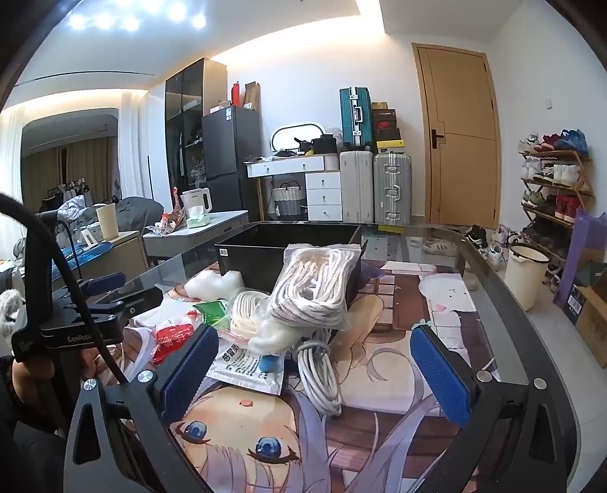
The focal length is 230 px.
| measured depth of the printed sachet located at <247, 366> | 0.177 m |
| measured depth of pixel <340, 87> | 2.040 m |
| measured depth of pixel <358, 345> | 0.212 m |
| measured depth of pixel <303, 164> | 2.093 m |
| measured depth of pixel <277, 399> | 0.158 m |
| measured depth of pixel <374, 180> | 1.956 m |
